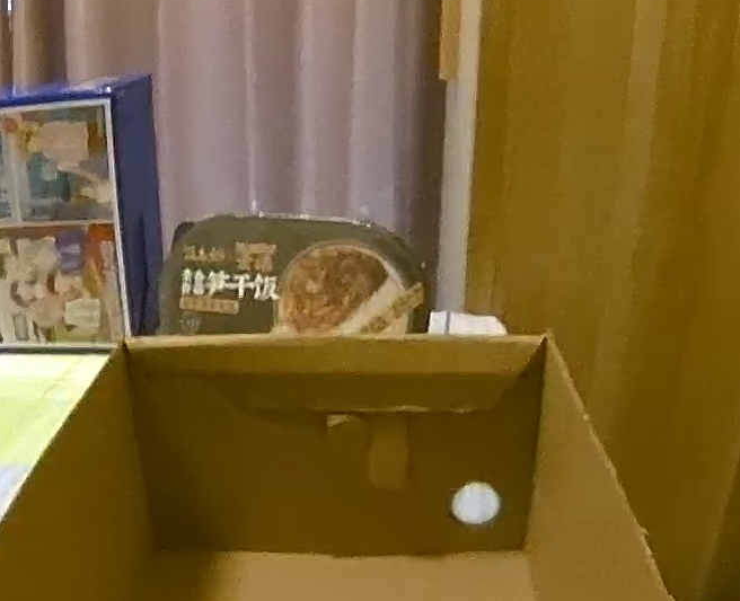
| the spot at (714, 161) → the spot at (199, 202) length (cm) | 113 |
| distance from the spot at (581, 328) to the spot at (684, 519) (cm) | 26 |
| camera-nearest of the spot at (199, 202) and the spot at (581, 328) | spot at (581, 328) |
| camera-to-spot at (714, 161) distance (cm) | 71 |
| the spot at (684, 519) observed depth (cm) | 85 |
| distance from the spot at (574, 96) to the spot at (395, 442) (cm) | 41 |
